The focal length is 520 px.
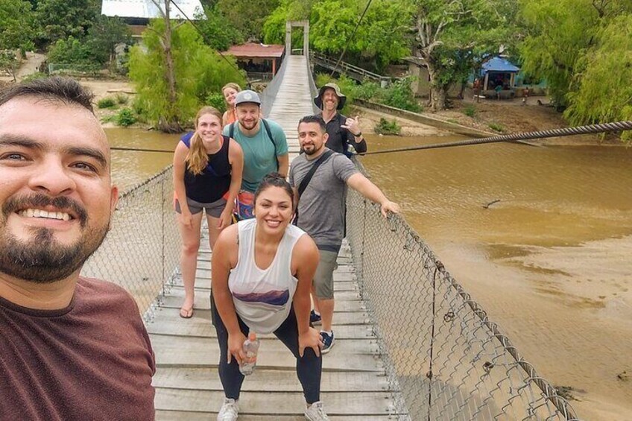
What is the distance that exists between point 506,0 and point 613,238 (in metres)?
10.1

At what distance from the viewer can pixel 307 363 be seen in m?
1.76

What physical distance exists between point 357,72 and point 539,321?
15628 millimetres

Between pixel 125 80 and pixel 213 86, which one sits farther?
pixel 125 80

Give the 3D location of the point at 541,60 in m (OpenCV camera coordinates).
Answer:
(6.32, -4.20, 14.47)

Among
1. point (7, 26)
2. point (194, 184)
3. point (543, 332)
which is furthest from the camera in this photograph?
point (7, 26)

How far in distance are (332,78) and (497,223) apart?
11318 millimetres

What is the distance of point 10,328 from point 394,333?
13.7 feet

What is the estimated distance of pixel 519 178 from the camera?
39.0ft

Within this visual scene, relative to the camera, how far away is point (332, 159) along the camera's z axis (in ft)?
7.09

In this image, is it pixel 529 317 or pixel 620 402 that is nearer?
pixel 620 402

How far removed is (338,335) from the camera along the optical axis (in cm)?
250

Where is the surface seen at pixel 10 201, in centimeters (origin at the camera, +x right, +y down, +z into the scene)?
(-39, -1, 66)

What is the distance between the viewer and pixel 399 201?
10172mm

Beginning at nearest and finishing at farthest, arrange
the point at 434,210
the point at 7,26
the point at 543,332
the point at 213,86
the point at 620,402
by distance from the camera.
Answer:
the point at 620,402, the point at 543,332, the point at 434,210, the point at 213,86, the point at 7,26

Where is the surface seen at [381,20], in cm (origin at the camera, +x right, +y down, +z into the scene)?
(223, -650, 1764)

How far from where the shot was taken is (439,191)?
1087 cm

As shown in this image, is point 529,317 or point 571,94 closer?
point 529,317

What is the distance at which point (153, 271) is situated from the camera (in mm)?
5879

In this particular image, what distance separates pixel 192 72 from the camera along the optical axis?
50.7 feet

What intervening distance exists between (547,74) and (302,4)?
32.0ft

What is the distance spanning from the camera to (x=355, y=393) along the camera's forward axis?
6.81ft

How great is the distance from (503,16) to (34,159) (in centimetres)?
1713
